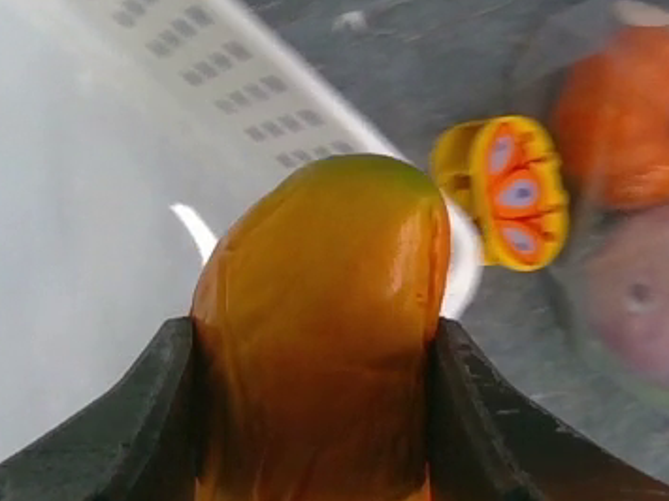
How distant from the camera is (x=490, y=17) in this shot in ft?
1.169

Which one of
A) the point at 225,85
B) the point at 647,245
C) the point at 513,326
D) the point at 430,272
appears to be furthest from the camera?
the point at 513,326

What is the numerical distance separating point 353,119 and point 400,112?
105 millimetres

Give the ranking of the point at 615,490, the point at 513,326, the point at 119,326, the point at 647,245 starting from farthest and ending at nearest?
1. the point at 513,326
2. the point at 647,245
3. the point at 119,326
4. the point at 615,490

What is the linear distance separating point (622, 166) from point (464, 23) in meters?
0.091

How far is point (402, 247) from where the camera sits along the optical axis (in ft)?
0.400

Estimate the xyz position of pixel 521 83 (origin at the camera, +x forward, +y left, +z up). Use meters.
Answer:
(0.365, -0.084, 0.075)

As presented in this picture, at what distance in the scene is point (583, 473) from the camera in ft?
0.265

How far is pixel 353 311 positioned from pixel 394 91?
0.760 feet

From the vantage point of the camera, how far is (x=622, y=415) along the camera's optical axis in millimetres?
400

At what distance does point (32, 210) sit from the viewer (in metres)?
0.281

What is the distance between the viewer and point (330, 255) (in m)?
0.121

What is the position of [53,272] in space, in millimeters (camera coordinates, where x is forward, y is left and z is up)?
(285, 98, -7)

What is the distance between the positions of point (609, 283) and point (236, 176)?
15.6 centimetres

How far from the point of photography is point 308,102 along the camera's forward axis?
0.782 ft

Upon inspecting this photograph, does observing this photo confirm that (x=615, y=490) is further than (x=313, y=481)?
No

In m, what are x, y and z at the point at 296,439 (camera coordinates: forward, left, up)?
(0.124, 0.006, -0.029)

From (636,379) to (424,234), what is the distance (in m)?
0.252

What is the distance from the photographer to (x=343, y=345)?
12.2cm

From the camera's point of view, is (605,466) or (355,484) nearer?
(605,466)

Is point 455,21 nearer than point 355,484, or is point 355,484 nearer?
point 355,484

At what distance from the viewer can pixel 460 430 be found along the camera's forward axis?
9.9 centimetres

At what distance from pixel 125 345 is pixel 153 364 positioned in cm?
18.5
